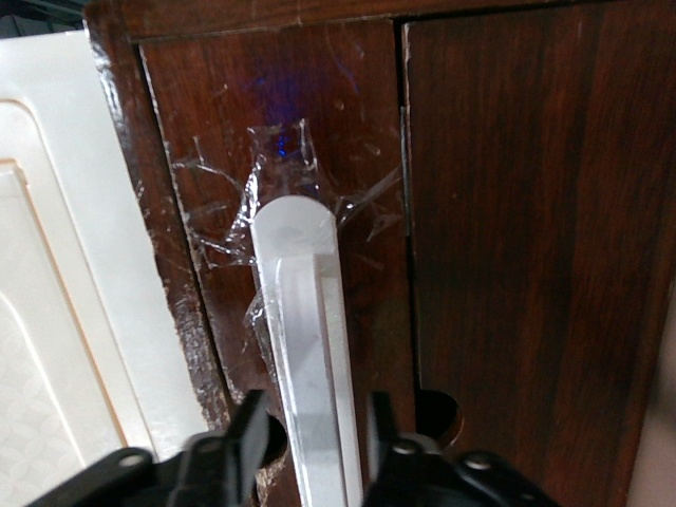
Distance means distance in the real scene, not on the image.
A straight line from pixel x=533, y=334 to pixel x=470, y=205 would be 7cm long.
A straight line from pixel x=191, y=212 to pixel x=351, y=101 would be 7cm long.
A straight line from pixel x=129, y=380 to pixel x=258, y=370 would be 6cm long.
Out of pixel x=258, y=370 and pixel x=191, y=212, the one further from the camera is pixel x=258, y=370.
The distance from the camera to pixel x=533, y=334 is 17cm.
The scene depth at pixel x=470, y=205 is 15cm.
